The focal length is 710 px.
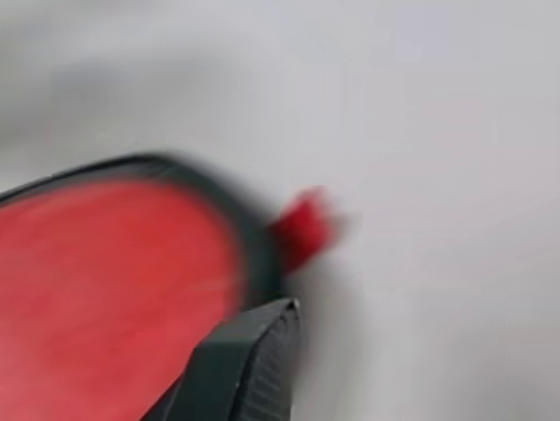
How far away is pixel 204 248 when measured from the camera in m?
0.230

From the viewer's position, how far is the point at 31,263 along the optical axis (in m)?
0.263

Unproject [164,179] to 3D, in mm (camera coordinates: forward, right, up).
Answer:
(265, -41, 11)

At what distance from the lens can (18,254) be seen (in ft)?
0.882

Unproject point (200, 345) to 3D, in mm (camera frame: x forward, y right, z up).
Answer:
(80, -9, -15)

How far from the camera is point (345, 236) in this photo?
9.53 inches

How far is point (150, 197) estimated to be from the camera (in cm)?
26.1

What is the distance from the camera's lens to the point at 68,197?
0.280m

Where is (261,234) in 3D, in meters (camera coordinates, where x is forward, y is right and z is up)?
(0.229, -0.005, -0.008)

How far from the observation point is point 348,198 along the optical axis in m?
0.255

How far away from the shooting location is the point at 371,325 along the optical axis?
8.24 inches

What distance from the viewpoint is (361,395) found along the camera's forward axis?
0.191m
